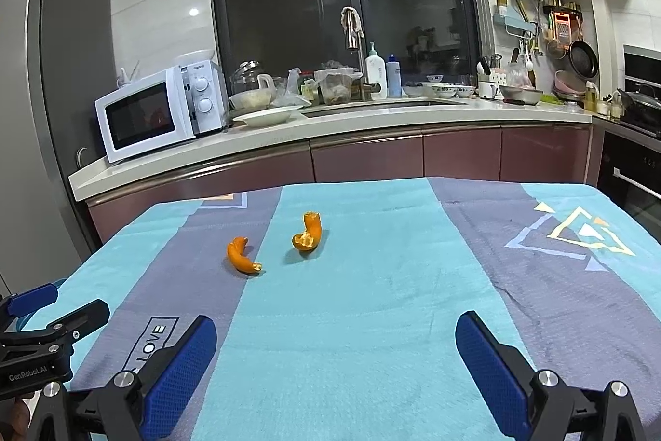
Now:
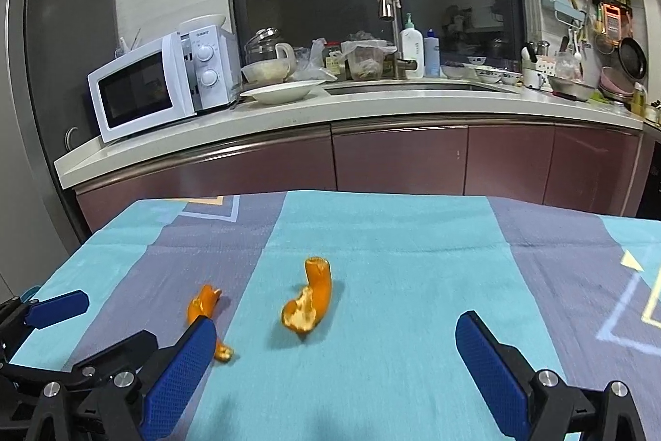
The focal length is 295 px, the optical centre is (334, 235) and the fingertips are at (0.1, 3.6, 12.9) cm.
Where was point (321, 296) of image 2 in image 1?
[315, 234]
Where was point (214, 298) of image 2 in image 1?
[243, 243]
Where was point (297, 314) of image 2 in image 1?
[302, 240]
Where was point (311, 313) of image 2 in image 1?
[310, 241]
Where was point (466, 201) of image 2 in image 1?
[412, 181]
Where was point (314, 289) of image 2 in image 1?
[310, 230]
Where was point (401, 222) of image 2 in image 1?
[367, 197]
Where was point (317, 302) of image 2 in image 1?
[313, 236]
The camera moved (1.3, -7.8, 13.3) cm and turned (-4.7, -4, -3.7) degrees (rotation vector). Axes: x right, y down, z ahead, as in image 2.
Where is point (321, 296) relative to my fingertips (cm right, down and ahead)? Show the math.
Match in image 1: (315, 234)
Lens distortion: small
Without the rotation = (315, 234) rotated by (4.7, 4, 3.7) degrees = (336, 209)
Shift in y = 209 - 296 = -87 px
Pixels from centre = 209 - 235 = -26 px
Depth = (focal length * move down - pixels from centre * move ahead) / shift = (295 * (-7.8) - (-26) * 13.3) / (-87) = (-2301 - (-345.8)) / (-87) = -1955.2 / (-87) = 22.5 cm
Right of the camera = (x - centre x) * depth / focal length = (321 - 334) * 22.5 / 295 = -1.0 cm
Down from the camera = (y - centre y) * depth / focal length = (296 - 235) * 22.5 / 295 = 4.7 cm
Offset = (right, down, depth) - fingertips = (-1.0, 4.7, 22.5) - (0.1, 3.6, 12.9) = (-1.1, 1.1, 9.6) cm
Is that point where the fingertips would close? no
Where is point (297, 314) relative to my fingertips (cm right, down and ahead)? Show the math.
Match in image 1: (302, 240)
Lens distortion: small
Without the rotation = (302, 240) rotated by (4.7, 4, 3.7) degrees = (323, 214)
Shift in y = 214 - 314 = -100 px
Pixels from centre = 214 - 235 = -21 px
Depth = (focal length * move down - pixels from centre * move ahead) / shift = (295 * (-7.8) - (-21) * 13.3) / (-100) = (-2301 - (-279.3)) / (-100) = -2021.7 / (-100) = 20.2 cm
Right of the camera ≈ -2.6 cm
Down from the camera ≈ 5.6 cm
Offset = (right, down, depth) - fingertips = (-2.6, 5.6, 20.2) - (0.1, 3.6, 12.9) = (-2.7, 2.0, 7.3) cm
Is that point where the fingertips would close? no
